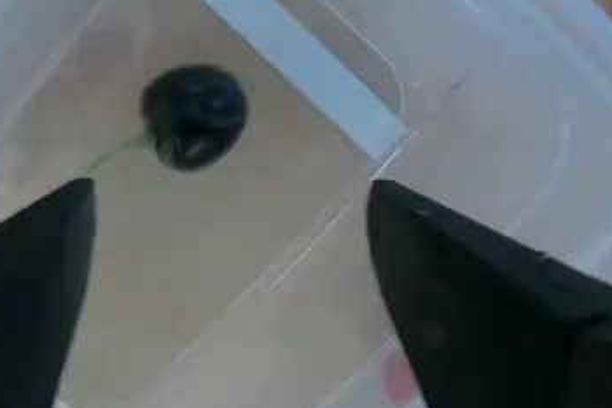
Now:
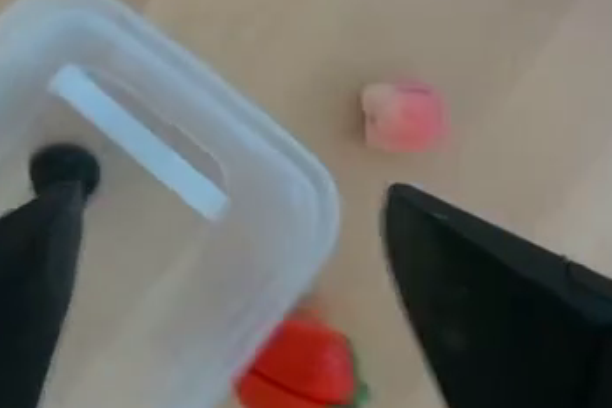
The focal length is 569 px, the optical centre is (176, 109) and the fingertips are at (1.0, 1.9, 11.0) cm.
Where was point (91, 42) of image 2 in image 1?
out of view
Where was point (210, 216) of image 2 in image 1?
[377, 153]
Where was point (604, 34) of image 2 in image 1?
out of view
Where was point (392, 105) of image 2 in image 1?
out of view
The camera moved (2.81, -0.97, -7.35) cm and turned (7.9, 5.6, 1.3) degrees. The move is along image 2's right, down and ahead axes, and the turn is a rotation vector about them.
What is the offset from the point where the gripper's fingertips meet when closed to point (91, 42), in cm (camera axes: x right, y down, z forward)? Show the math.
In image 1: out of view, so can't triangulate
Depth ≈ 21.7 cm
Right of the camera = (x - centre x) * depth / focal length = (91 - 176) * 21.7 / 569 = -3.2 cm
Down from the camera = (y - centre y) * depth / focal length = (42 - 109) * 21.7 / 569 = -2.6 cm
Offset = (right, down, depth) - fingertips = (-3.2, -2.6, 21.7) - (1.0, 1.9, 11.0) = (-4.2, -4.5, 10.7) cm
Would the fingertips close on that exact spot? no
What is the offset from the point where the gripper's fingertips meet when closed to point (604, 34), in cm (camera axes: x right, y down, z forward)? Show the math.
In image 1: out of view, so can't triangulate
Depth ≈ 23.6 cm
Right of the camera ≈ 18.0 cm
Down from the camera ≈ -3.2 cm
Offset = (right, down, depth) - fingertips = (18.0, -3.2, 23.6) - (1.0, 1.9, 11.0) = (17.0, -5.1, 12.6) cm
Would the fingertips close on that exact spot? no
